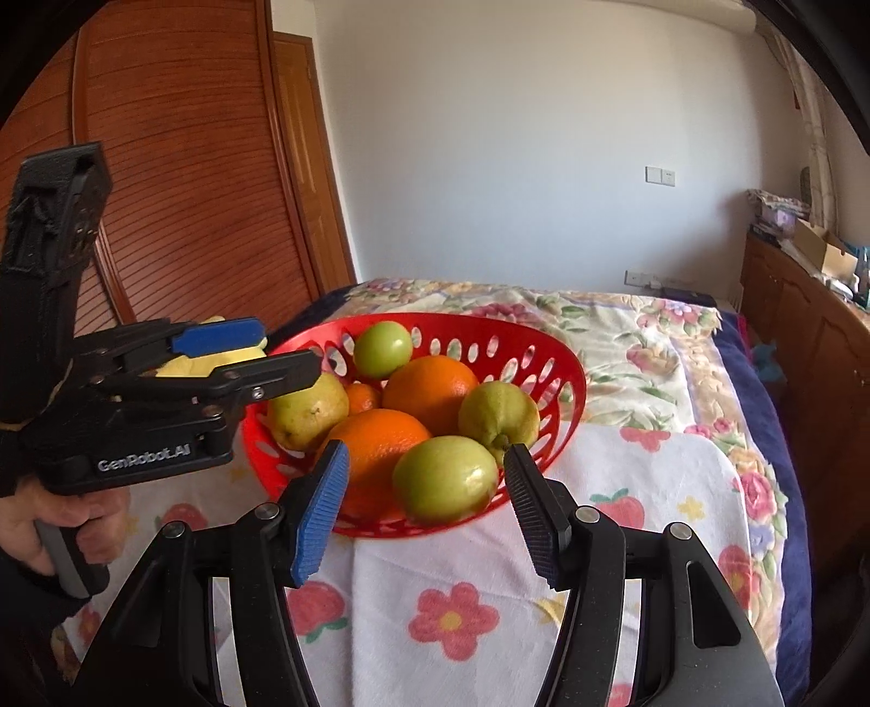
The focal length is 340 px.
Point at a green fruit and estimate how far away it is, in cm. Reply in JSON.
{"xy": [445, 479], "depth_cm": 15.1}
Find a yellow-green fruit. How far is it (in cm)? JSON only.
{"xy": [300, 418], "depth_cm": 21.0}
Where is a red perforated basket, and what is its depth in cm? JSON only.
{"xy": [527, 357], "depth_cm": 27.1}
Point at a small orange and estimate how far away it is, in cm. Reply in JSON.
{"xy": [376, 438], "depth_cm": 19.0}
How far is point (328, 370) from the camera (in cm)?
30.5
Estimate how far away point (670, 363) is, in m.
0.721
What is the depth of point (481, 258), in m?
1.933
